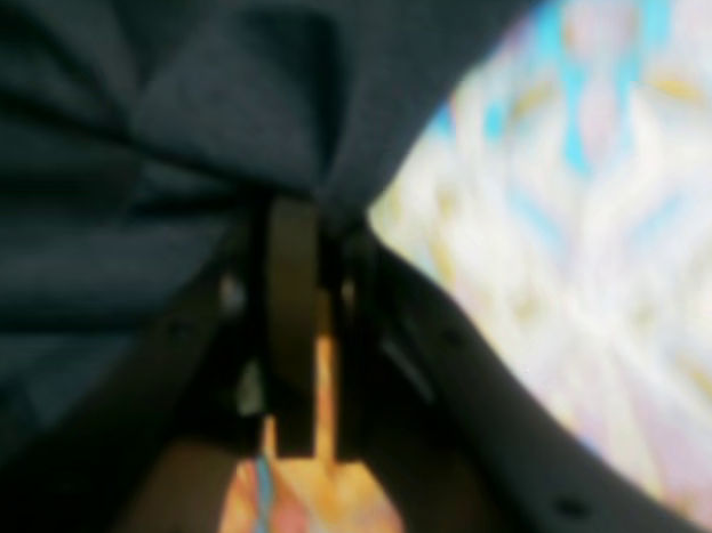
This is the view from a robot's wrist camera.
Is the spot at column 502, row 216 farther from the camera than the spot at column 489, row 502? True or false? True
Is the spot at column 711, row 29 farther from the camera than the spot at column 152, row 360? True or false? True
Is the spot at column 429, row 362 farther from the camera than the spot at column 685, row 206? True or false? False
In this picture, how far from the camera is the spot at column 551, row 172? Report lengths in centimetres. Around 14.9 cm.
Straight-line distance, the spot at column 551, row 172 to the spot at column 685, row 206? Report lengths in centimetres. roughly 2.8 cm
